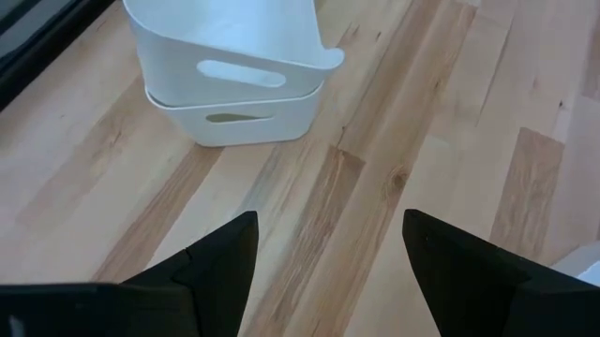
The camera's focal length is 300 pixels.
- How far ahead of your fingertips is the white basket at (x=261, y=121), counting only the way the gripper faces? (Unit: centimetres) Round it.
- 17 centimetres more.
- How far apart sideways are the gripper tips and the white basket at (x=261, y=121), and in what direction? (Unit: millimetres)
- 47 millimetres left, more or less.
